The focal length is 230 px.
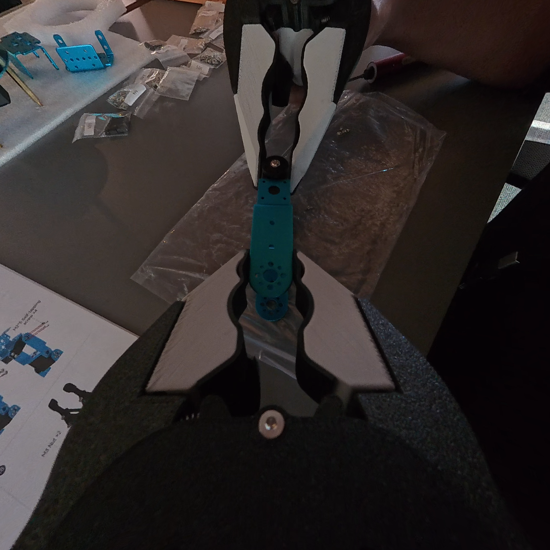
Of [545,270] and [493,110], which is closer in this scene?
[545,270]

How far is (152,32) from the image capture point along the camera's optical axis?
0.342 m

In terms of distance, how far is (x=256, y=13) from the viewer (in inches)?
5.92

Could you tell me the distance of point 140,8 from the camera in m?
0.372

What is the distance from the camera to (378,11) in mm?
185

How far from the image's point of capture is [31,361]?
0.547 feet

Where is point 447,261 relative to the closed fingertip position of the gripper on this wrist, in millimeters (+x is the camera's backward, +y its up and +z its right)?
(-40, -3, 143)

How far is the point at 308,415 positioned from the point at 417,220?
7.32 inches

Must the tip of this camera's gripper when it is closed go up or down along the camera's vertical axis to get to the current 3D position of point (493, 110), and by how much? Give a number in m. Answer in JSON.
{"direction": "up", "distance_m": 0.173}

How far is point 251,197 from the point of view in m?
0.220

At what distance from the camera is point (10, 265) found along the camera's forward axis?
7.76 inches

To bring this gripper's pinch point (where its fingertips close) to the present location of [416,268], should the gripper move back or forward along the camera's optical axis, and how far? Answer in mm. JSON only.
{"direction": "forward", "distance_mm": 38}

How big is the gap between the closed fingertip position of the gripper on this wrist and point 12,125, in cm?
34.9

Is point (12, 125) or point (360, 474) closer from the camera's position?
point (360, 474)

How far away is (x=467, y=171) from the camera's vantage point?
229mm

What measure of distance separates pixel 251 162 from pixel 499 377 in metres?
0.222

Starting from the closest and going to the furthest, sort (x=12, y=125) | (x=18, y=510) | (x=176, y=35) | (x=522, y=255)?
(x=18, y=510) → (x=522, y=255) → (x=12, y=125) → (x=176, y=35)

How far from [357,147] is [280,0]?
0.134 meters

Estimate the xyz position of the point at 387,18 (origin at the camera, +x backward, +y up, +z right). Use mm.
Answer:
(-207, 230, 101)

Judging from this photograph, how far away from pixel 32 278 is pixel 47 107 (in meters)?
0.224

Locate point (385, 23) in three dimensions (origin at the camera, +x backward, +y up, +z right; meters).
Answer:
(-0.209, 0.227, 0.100)

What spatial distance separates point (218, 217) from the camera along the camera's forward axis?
212 millimetres

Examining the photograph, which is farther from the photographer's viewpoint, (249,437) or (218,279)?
(218,279)

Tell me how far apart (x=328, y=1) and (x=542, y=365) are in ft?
0.819

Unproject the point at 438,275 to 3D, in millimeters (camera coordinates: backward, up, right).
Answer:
(-188, -1, 133)

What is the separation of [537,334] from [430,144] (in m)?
0.203

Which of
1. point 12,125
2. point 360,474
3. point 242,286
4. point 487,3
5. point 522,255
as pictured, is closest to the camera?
point 360,474
